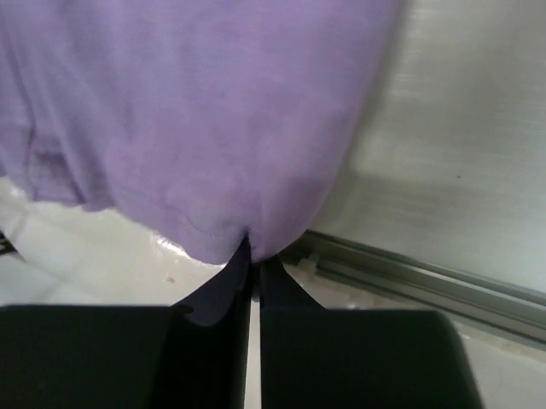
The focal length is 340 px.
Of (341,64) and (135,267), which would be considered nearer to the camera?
(341,64)

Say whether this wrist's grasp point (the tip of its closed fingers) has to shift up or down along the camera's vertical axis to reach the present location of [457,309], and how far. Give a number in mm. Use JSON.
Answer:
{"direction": "down", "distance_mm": 22}

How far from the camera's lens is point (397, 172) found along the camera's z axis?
102mm

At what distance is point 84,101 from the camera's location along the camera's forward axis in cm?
14.0

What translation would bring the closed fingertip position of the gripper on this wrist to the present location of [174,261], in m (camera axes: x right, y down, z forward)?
(-0.050, 0.013, 0.039)

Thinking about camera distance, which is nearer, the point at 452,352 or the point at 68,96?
the point at 452,352

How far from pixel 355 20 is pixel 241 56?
0.035 m

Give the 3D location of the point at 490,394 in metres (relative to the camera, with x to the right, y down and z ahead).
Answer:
(0.093, 0.078, 0.140)

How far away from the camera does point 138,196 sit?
155 millimetres

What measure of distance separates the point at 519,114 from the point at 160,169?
123mm

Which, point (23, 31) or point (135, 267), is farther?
point (135, 267)

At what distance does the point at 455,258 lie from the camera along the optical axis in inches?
4.46

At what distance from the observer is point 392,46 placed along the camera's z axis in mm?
81

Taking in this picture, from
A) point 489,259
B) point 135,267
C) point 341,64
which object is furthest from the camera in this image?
point 135,267

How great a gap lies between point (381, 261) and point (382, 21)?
0.271 feet

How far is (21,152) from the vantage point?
0.550ft

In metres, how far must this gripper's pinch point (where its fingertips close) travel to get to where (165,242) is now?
0.060

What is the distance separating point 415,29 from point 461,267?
79 millimetres

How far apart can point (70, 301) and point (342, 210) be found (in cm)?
31.9

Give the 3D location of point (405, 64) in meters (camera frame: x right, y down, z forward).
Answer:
(0.033, -0.036, 0.082)

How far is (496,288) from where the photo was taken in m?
0.114

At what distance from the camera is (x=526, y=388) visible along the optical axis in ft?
0.426

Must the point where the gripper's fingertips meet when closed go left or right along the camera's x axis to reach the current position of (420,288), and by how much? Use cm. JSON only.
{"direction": "right", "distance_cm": 6.3}

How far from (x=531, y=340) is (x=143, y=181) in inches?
6.48

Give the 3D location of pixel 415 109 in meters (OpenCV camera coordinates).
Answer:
(0.038, -0.027, 0.088)

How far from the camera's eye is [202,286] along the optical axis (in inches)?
3.69

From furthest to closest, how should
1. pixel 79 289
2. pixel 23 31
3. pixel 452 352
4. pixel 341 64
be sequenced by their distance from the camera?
1. pixel 79 289
2. pixel 23 31
3. pixel 341 64
4. pixel 452 352
